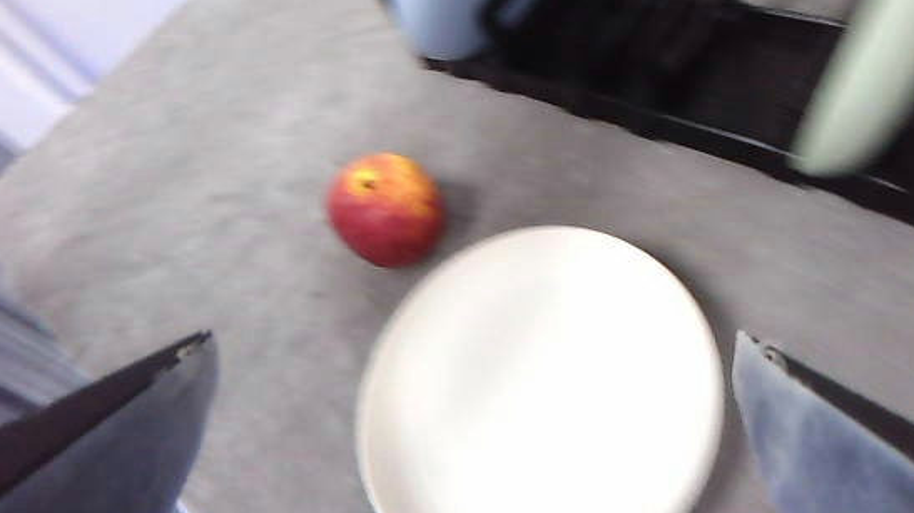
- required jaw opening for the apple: 8.0 cm
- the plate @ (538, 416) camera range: 41.5 cm
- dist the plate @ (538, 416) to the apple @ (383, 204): 16.2 cm
